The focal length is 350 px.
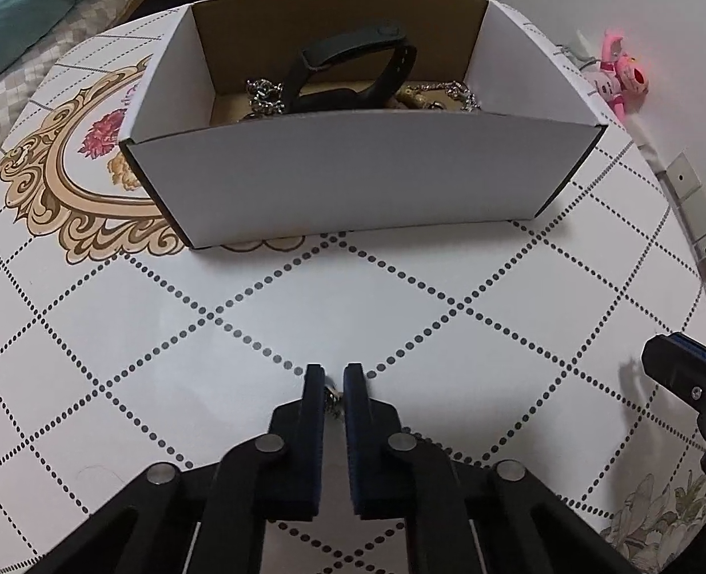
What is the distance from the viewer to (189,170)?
103 millimetres

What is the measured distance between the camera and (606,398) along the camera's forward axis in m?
0.135

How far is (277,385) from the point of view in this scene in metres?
0.132

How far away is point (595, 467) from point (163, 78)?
0.258 metres

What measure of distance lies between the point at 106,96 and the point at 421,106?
0.239 m

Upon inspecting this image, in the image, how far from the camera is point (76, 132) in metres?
0.181

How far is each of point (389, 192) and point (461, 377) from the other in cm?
8.0

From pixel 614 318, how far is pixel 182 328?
0.215m

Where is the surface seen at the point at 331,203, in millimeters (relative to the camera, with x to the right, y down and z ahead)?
(-8, -33, 136)

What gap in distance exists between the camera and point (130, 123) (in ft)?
0.285

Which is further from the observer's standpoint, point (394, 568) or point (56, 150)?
point (56, 150)

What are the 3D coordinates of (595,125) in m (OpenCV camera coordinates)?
(0.099, -0.063, 0.105)

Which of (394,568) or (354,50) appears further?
(354,50)

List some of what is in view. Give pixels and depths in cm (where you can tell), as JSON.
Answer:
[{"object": "white cardboard box", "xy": [357, 180], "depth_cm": 12.4}, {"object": "small gold earring", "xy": [331, 398]}, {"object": "table", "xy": [443, 306], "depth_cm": 14.8}, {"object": "black watch band", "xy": [351, 66]}, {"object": "gold floral medallion", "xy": [71, 191], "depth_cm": 16.1}]

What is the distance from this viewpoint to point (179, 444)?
11.9cm

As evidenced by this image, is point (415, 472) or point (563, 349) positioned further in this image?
point (563, 349)

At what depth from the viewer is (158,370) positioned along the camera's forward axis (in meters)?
0.129

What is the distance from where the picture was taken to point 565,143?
0.113 metres
